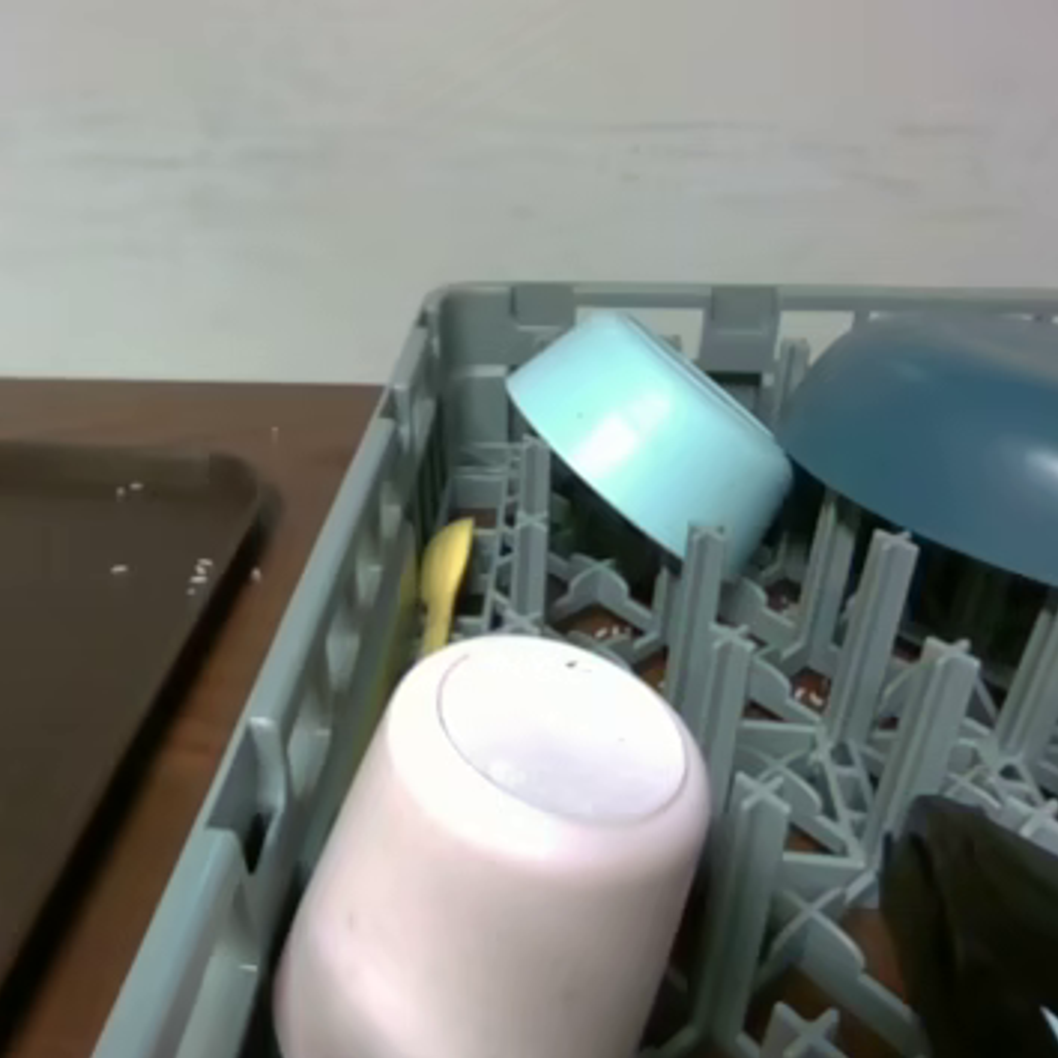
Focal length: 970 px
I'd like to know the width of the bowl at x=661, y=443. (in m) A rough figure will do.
0.06 m
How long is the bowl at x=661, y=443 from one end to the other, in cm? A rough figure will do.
10 cm
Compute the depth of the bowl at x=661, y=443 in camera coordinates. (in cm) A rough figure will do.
33 cm
